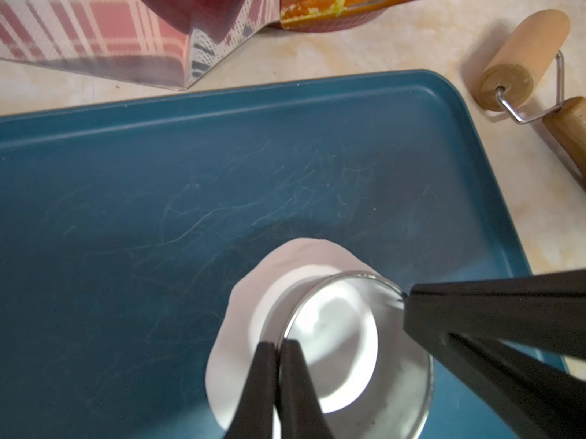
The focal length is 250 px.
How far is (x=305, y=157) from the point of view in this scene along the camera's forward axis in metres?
0.167

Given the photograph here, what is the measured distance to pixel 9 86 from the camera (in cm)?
12.2

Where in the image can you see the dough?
(300, 253)

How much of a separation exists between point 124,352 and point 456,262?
22.0 centimetres

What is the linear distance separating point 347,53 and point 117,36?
0.165m

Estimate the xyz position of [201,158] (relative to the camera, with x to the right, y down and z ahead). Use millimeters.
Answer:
(-56, -35, 145)

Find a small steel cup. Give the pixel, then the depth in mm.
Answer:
(399, 379), 122 mm

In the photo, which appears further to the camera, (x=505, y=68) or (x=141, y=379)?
(x=505, y=68)

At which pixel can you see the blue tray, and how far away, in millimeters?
[111, 227], 123 millimeters

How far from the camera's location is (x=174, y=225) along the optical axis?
0.438 ft

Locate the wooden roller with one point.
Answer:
(525,61)

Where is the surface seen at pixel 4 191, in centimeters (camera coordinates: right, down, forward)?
(-14.3, -1.3, 11.1)

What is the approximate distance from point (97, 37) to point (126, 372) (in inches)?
7.08

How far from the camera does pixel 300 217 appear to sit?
159mm

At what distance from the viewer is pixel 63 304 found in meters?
0.112

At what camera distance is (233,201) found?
14.7 centimetres

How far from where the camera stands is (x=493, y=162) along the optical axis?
0.232 m

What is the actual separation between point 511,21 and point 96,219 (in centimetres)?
42.1

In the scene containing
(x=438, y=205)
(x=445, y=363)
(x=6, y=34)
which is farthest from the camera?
(x=438, y=205)

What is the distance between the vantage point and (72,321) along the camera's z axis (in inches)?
4.39

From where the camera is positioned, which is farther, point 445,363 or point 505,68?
point 505,68
